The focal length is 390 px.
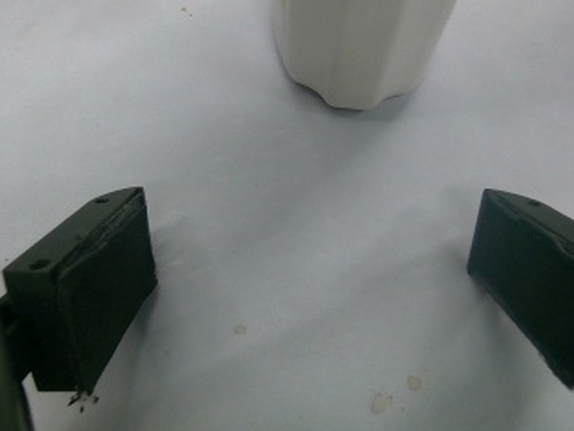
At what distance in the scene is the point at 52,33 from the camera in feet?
0.439

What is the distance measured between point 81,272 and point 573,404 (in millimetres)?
108

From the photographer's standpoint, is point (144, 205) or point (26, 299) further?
point (144, 205)

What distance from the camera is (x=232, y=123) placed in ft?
0.393

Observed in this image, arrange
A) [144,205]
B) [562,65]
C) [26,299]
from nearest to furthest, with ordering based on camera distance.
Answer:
[26,299] → [144,205] → [562,65]

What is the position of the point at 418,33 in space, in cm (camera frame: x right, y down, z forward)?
(3.3, -4.6, 9.8)

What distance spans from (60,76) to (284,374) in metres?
0.116

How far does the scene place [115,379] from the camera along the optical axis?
0.292 feet

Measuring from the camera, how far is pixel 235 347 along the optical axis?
9.3 centimetres

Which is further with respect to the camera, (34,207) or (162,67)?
(162,67)

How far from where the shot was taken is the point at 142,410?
86mm

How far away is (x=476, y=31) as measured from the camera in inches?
5.49

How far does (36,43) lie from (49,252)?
4.13 inches

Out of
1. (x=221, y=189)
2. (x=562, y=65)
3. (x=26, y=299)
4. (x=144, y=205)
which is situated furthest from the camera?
(x=562, y=65)

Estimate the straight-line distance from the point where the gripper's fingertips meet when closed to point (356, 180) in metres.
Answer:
0.016

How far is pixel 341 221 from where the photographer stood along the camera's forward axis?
0.351 ft

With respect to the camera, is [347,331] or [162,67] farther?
[162,67]

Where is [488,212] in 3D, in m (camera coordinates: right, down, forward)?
(0.044, -0.001, 0.084)

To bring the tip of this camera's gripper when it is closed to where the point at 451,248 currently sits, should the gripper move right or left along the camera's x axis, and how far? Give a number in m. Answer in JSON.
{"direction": "right", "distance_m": 0.034}

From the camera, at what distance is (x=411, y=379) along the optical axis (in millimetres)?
91

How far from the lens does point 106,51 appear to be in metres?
0.131

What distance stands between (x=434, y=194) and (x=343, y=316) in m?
0.045

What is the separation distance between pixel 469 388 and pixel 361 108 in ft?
0.267

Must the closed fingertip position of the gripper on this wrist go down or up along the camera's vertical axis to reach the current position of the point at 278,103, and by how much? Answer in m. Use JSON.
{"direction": "up", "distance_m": 0.038}

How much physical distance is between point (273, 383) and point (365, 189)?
0.057 metres

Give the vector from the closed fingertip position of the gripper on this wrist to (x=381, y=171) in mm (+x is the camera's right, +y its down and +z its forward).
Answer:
(18, -15, 2)

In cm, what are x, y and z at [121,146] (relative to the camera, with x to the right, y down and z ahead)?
(-4.9, -2.1, 11.5)
